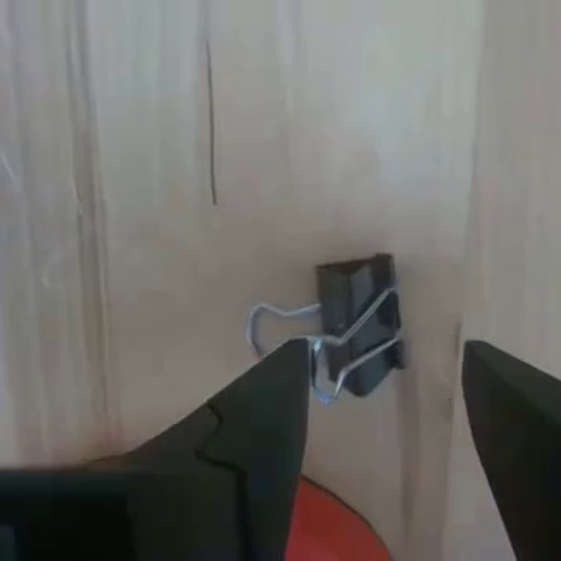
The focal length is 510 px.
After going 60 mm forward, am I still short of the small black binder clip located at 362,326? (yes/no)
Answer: No.
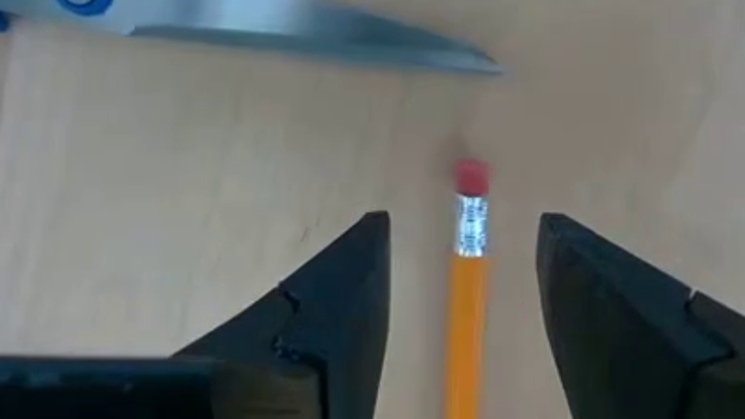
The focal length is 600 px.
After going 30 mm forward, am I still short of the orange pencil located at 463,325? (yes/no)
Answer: No.
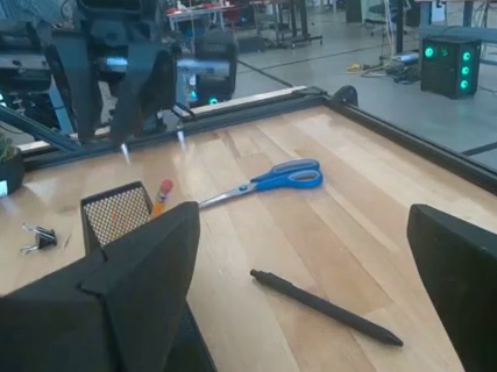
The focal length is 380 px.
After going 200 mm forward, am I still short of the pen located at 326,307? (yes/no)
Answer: No.
